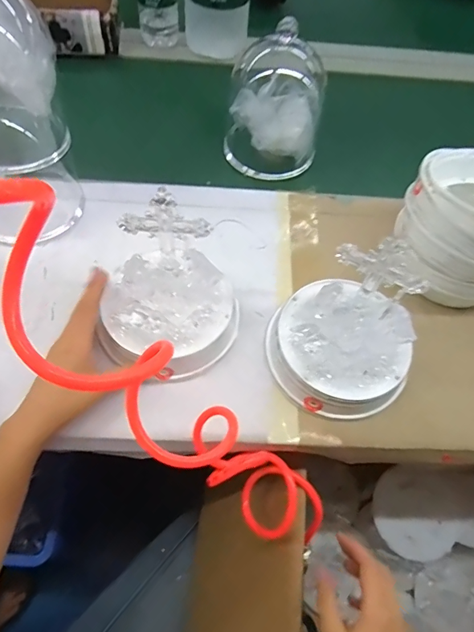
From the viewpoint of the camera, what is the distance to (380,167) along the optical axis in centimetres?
95.6

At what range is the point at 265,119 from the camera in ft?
1.88

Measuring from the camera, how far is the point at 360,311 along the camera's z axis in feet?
1.47

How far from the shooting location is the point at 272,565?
0.44 meters

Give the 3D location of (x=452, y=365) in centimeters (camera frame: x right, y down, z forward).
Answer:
(24.1, 5.5, 48.2)

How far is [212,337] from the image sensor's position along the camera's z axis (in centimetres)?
42.9

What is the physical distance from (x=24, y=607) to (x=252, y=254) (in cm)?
95.2

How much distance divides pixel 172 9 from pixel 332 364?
64.8cm

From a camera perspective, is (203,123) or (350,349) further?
(203,123)

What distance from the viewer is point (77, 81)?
0.71 metres

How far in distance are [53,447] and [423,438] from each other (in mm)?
360

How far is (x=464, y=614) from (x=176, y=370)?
0.58 meters

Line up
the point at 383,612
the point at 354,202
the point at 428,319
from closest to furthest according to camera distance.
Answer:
1. the point at 383,612
2. the point at 428,319
3. the point at 354,202

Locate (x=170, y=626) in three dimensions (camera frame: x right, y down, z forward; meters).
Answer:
(-0.079, 0.369, 0.514)

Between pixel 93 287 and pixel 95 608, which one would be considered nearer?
pixel 93 287

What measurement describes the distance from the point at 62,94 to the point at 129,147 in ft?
0.43

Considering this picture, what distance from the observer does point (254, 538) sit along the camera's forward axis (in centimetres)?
46.4

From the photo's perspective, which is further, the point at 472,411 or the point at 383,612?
the point at 472,411

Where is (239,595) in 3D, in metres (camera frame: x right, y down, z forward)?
(0.003, 0.285, 0.440)

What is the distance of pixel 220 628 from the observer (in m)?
0.43

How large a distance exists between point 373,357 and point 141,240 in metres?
0.31

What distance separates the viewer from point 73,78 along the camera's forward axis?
71.1 centimetres

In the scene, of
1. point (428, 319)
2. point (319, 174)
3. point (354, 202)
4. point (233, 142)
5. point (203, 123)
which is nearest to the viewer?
point (428, 319)
